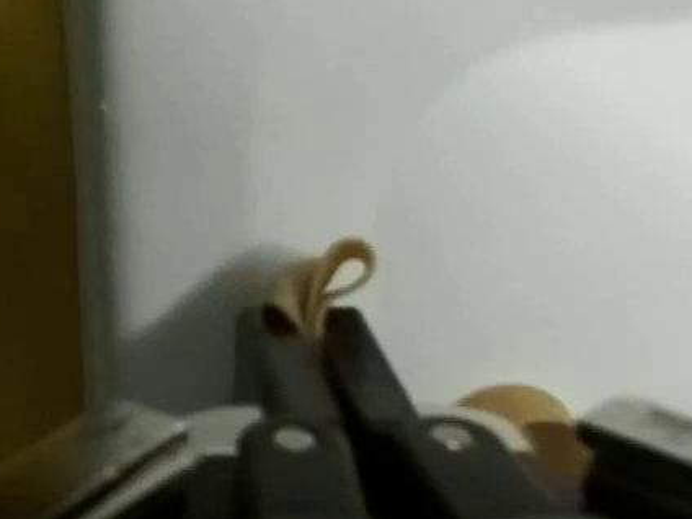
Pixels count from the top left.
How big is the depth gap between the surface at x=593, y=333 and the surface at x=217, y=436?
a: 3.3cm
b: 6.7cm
b

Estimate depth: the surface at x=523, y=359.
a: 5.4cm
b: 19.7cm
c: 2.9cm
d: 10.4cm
b

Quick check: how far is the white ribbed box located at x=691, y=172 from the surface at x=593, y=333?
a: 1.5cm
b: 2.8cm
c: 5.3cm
b

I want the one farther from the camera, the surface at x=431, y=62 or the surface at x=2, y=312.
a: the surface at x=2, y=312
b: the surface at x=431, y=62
a

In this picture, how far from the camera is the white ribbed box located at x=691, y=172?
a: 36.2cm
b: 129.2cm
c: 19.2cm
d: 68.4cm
c

